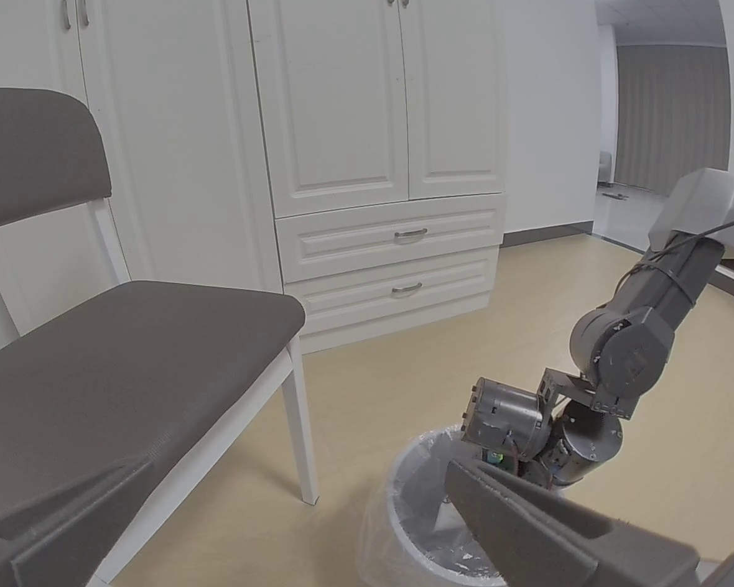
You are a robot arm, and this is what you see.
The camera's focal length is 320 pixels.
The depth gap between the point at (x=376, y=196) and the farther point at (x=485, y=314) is 350 mm.
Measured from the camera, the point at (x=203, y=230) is 725 mm away.
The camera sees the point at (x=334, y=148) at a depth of 795 mm.
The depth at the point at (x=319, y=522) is 516 mm.
